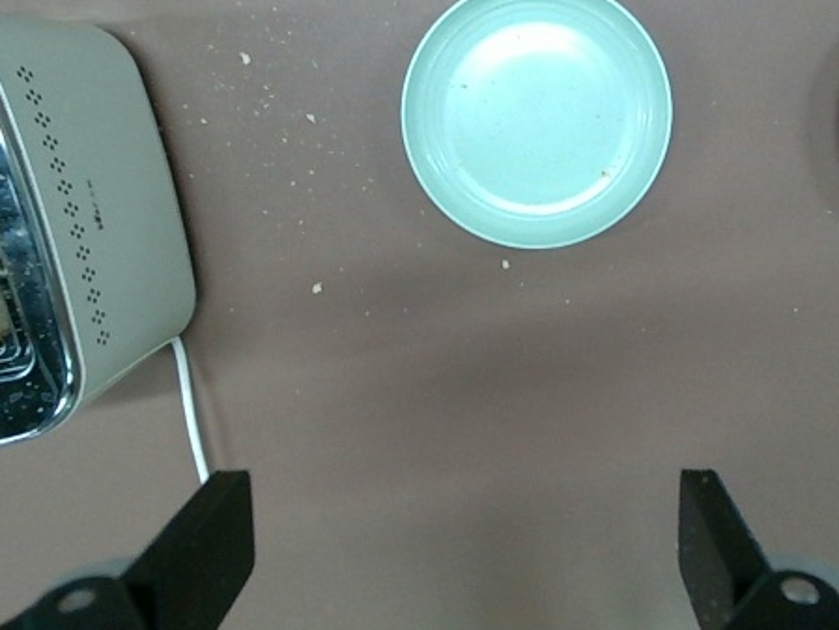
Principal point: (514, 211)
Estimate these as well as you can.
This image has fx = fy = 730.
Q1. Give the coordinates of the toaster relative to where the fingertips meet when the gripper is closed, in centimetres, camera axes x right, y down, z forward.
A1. (-24.4, -6.5, 25.9)

